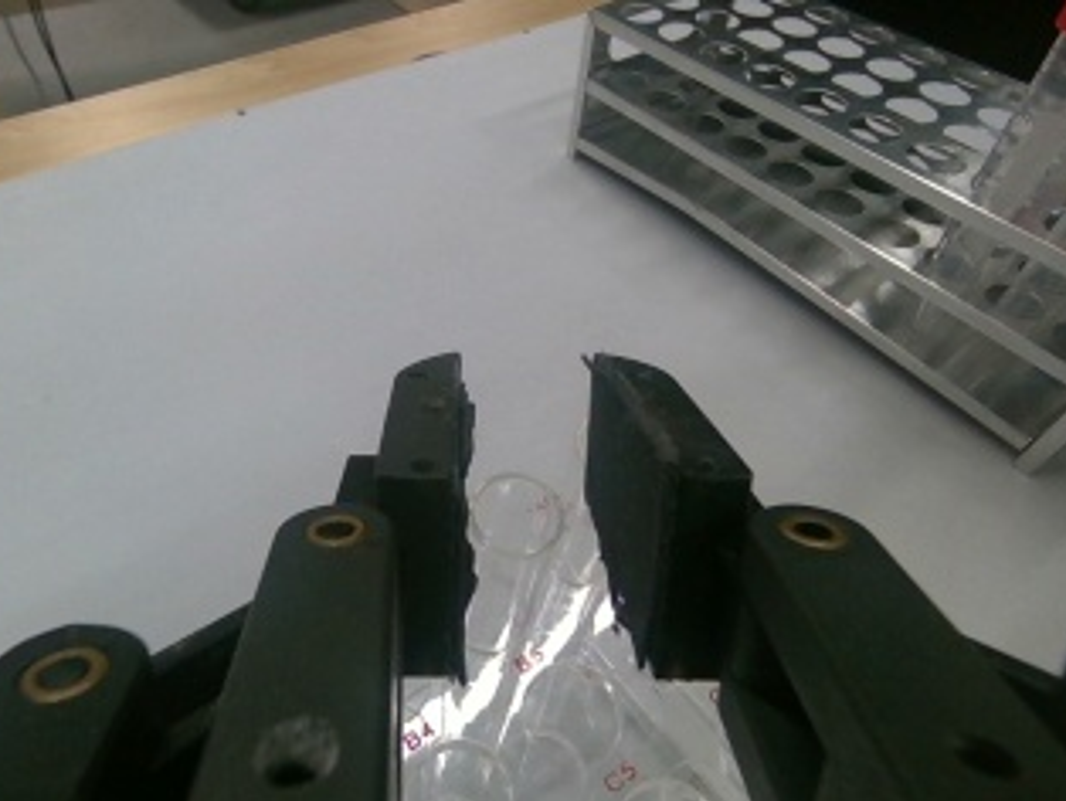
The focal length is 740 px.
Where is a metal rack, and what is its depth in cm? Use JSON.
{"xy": [779, 113], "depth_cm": 27.4}
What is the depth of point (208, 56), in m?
1.924
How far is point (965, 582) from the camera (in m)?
0.226
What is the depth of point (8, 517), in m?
0.230
